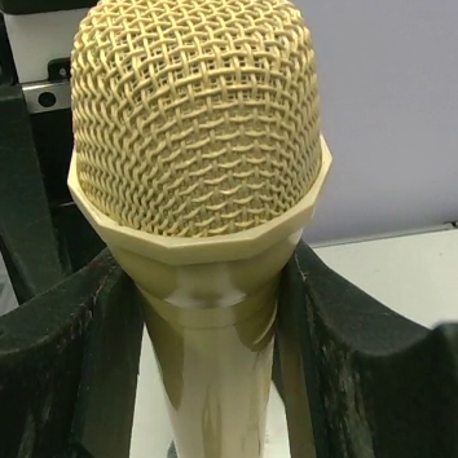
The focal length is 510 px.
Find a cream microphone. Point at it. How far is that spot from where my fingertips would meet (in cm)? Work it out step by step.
Where the fingertips would meet: pixel (212, 235), depth ≈ 14.9 cm
Cream microphone: pixel (199, 166), depth ≈ 8.2 cm
Ahead = object depth − fingertip depth = 8.2 − 14.9 = -6.7 cm
Right of the fingertips ≈ 0.1 cm
Down from the fingertips ≈ -2.0 cm
Distance = √(ahead² + right² + down²) = √((-6.7)² + 0.1² + (-2.0)²) = 7.0 cm
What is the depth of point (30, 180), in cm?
16.7
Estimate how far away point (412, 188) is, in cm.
87.5
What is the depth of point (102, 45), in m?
0.082
